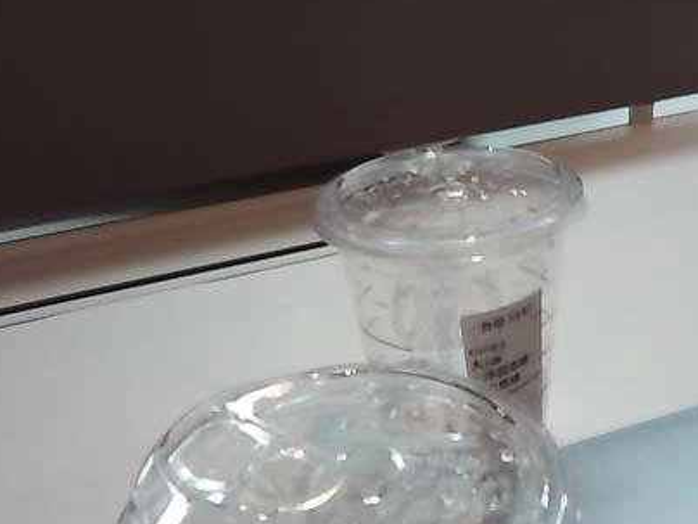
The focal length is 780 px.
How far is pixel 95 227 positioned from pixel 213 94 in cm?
14.2

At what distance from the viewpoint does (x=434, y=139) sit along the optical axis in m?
0.691

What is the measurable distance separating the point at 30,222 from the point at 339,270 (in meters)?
0.265

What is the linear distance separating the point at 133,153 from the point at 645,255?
1.269ft

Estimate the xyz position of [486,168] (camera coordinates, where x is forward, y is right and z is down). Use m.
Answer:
(0.288, 0.051, -0.035)

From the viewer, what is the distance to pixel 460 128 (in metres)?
0.694

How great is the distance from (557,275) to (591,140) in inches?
11.72

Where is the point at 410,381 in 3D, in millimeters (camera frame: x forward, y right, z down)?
(186, 15, 29)

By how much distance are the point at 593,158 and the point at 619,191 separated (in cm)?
9.0

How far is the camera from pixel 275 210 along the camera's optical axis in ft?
2.113

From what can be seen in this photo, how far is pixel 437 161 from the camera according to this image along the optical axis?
0.298m

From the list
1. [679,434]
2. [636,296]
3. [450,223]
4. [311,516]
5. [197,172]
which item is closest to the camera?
[311,516]

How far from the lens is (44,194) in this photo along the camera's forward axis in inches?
24.53

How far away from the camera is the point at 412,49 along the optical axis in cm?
65.3

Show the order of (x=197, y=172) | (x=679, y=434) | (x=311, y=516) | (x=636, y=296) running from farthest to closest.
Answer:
(x=197, y=172)
(x=636, y=296)
(x=679, y=434)
(x=311, y=516)

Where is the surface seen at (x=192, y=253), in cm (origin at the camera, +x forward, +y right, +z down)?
(58.2, -11.1, -0.6)

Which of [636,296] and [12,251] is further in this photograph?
[12,251]

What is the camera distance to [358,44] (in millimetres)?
641

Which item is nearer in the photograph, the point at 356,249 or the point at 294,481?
the point at 294,481

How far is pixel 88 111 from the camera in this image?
23.93 inches

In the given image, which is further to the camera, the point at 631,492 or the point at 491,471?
the point at 631,492

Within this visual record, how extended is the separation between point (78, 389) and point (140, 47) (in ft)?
0.919

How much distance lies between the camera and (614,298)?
44.0 centimetres
